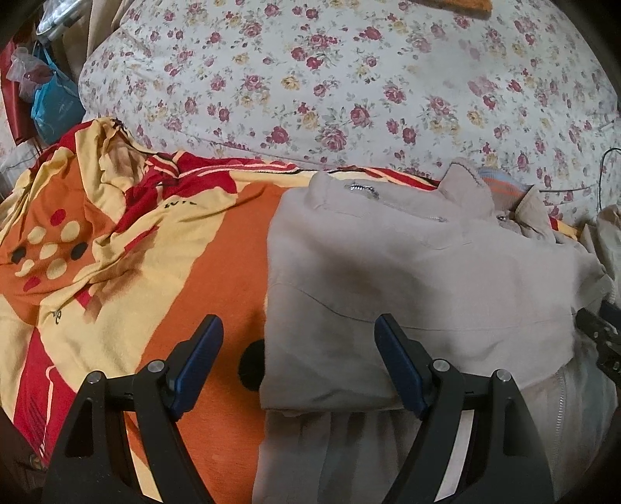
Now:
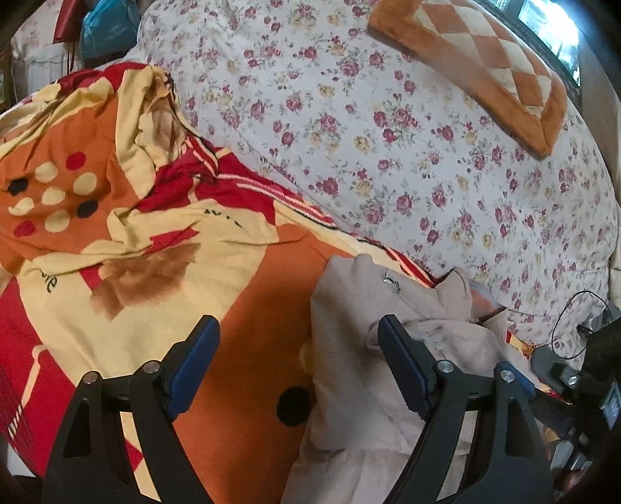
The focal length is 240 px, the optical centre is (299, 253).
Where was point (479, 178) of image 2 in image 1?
[432, 60]
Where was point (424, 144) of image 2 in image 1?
[353, 53]
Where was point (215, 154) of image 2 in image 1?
[172, 160]
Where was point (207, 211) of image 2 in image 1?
[166, 206]
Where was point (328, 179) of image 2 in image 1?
[274, 129]
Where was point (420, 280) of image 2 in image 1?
[419, 188]
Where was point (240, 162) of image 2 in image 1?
[196, 156]
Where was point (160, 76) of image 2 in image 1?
[106, 123]
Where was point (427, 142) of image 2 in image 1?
[355, 50]
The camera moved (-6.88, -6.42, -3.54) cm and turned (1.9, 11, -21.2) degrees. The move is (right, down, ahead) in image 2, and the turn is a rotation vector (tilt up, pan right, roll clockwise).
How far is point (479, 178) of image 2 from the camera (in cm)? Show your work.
Match in image 1: (432, 60)
Lens distortion: too large to triangulate
Estimated depth: about 29.7 cm
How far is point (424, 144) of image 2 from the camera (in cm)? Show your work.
Match in image 1: (353, 53)
Lens distortion: too large to triangulate
Estimated depth: about 29.8 cm
